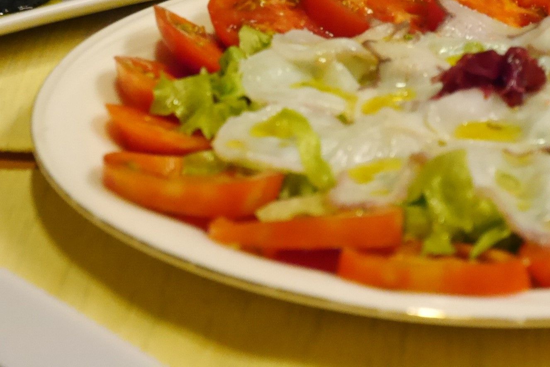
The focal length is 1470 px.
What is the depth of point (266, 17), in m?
0.557
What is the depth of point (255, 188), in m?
0.439
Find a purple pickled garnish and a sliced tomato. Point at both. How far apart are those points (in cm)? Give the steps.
Purple pickled garnish: at (495, 75), depth ~ 47.9 cm
Sliced tomato: at (315, 231), depth ~ 42.5 cm
Difference across the image ~ 7.2 cm
Depth difference = 47.9 - 42.5 = 5.4 cm
Distance = sqrt(difference across the image**2 + depth difference**2) = sqrt(7.2**2 + 5.4**2) = 9.0 cm
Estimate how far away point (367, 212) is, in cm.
43.2
